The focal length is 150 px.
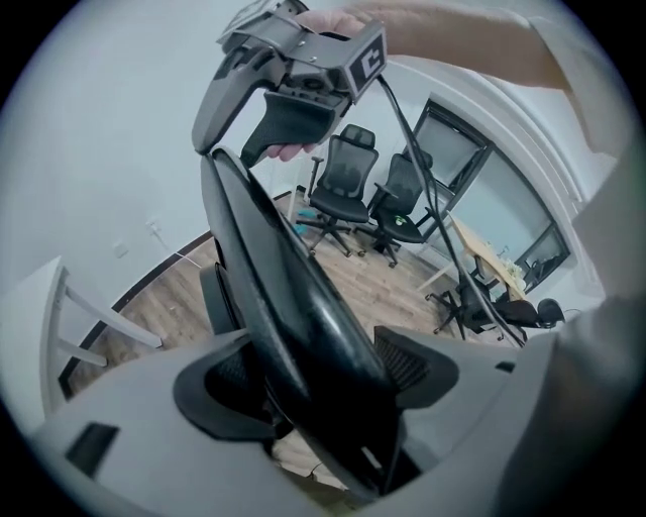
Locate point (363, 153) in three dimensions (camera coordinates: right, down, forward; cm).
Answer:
(43.4, -105.0, 136.4)

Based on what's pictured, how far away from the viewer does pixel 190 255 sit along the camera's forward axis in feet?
3.316

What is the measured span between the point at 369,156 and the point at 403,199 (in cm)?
59.3

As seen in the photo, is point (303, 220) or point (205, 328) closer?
point (205, 328)

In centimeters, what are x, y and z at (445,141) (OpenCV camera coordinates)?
(162.0, -149.2, 136.7)

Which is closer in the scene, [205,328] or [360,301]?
[205,328]

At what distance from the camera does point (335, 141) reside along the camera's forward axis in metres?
1.323

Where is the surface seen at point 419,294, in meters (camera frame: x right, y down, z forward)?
(1.103, 0.436, 1.517)

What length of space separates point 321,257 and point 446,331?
1.571 m

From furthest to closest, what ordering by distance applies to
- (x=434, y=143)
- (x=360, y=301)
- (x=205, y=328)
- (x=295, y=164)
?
(x=434, y=143) > (x=360, y=301) > (x=295, y=164) > (x=205, y=328)

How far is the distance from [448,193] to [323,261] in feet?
6.444

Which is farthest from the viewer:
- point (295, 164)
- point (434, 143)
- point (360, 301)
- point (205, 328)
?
point (434, 143)

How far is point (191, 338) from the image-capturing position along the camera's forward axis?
2.217 feet

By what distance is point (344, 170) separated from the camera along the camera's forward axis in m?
1.414

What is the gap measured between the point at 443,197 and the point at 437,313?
1.546 meters

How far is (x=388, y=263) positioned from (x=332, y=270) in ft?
2.468

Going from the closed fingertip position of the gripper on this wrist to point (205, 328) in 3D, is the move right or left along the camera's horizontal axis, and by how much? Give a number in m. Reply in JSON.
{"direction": "left", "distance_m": 0.723}

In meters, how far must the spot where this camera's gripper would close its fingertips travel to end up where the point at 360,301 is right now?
1.234

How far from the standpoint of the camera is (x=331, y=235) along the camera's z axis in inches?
67.55

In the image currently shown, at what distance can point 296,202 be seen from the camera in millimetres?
1958

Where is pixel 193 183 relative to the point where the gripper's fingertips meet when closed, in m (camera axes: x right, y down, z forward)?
(-0.886, -0.551, 0.687)

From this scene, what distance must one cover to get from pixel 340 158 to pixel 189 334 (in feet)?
6.235

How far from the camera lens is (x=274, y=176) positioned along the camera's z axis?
37.60 inches

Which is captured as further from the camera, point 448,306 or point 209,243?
point 448,306

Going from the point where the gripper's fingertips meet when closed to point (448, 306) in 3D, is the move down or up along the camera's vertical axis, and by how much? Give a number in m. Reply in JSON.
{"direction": "down", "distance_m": 0.506}

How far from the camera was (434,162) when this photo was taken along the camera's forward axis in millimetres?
1586

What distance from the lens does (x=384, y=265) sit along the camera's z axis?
1650 mm
